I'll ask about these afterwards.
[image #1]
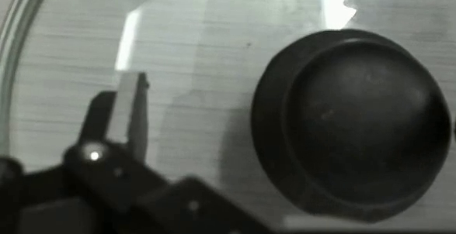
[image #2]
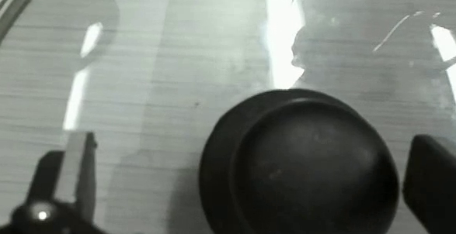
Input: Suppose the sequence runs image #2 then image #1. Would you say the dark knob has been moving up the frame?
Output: Yes.
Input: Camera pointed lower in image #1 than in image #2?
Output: Yes.
